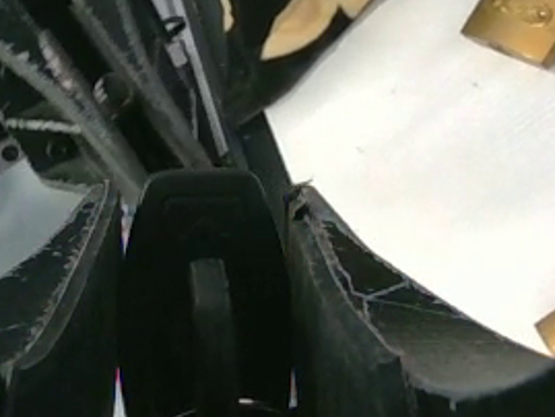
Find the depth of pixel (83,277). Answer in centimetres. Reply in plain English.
Estimated at 9.8 centimeters.
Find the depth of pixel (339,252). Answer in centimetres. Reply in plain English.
Estimated at 11.4 centimeters.
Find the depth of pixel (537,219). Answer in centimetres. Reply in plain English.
Estimated at 45.1 centimeters.
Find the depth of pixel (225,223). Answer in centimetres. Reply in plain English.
Estimated at 12.0 centimeters.
